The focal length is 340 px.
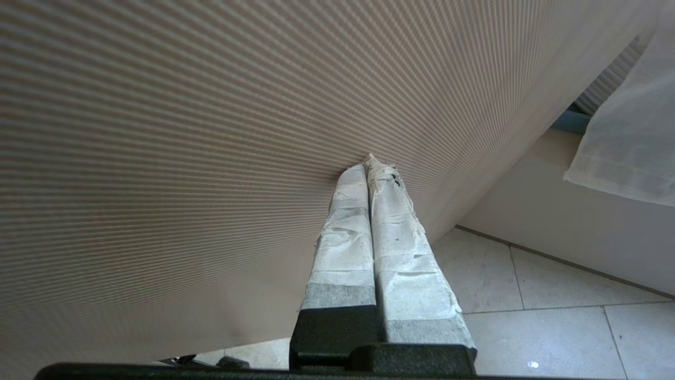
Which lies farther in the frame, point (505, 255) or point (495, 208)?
point (505, 255)

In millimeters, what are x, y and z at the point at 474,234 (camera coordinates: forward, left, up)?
(907, -363, -112)

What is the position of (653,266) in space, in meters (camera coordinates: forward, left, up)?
(0.686, -0.646, -0.152)

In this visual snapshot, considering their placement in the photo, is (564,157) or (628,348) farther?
(628,348)

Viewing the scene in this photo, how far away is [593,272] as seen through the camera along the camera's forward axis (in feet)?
2.791

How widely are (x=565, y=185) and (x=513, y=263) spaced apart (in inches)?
15.24

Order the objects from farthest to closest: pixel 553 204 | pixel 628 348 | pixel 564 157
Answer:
1. pixel 628 348
2. pixel 553 204
3. pixel 564 157

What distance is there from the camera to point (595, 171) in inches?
19.78

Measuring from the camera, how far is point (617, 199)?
53.4 cm

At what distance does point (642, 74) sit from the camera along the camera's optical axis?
0.404 m

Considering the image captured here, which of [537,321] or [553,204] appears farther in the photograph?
[537,321]

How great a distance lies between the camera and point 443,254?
0.890 metres

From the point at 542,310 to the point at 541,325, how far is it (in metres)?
0.035

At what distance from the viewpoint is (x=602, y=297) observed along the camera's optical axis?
83.5 cm

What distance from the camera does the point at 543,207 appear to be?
2.100 feet

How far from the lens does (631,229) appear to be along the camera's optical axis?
0.594m

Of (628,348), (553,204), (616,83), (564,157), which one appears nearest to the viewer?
(616,83)

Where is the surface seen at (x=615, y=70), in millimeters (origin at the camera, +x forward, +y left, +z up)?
(422, -349, 154)

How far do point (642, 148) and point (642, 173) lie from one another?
0.128ft

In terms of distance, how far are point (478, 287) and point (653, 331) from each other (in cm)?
41.3

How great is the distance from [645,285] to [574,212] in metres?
0.386

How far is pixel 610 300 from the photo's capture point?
832 millimetres

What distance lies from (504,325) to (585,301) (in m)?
0.215
